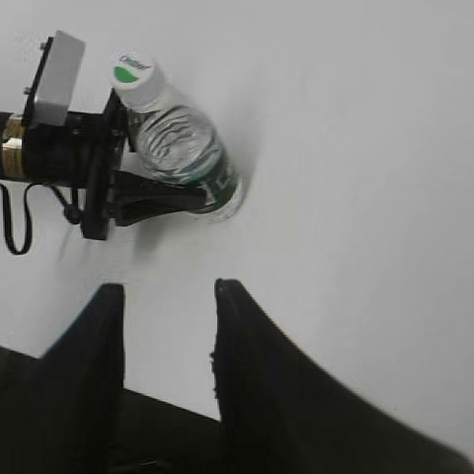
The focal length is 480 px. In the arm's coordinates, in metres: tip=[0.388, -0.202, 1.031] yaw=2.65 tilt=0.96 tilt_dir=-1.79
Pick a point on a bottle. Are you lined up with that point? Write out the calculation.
Bottle: at (187, 153)
Going straight down, the gripper lands at: (299, 417)
Offset right in the picture ≈ -0.042 m
Offset up in the picture ≈ 0.165 m
Picture right, in the arm's axes = (cos(yaw), sin(yaw)) = (cos(2.65), sin(2.65)) = (-0.882, 0.472)
Picture up, in the arm's axes = (-sin(yaw), cos(yaw)) = (-0.472, -0.882)
Move = offset right * picture right + offset up * picture up = -0.042 * (-0.882, 0.472) + 0.165 * (-0.472, -0.882) = (-0.041, -0.165) m
Goal = tip + move = (0.388, -0.202) + (-0.041, -0.165) = (0.347, -0.367) m
Distance to move = sqrt((-0.041)^2 + (-0.165)^2) = 0.170 m
Lined up (within 0.02 m)? 0.170 >= 0.02, so no
